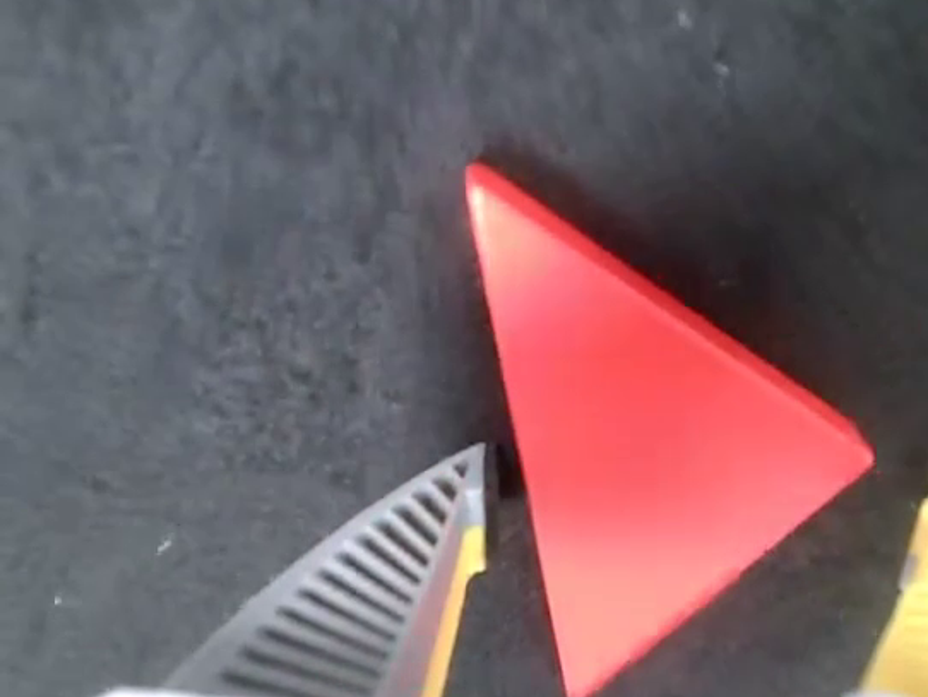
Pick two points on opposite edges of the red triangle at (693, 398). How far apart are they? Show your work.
Actual size ≈ 3.6 cm
Edge pixels: (516, 434), (790, 379)
Apparent size = sqrt((790 - 516)^2 + (434 - 379)^2) = 279 px
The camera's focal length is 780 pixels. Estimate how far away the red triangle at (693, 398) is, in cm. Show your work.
Depth = focal length * actual size / apparent size = 780 * 3.6 / 279 = 10.1 cm
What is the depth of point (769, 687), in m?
0.137
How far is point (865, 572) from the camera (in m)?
0.122
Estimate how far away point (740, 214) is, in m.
0.088
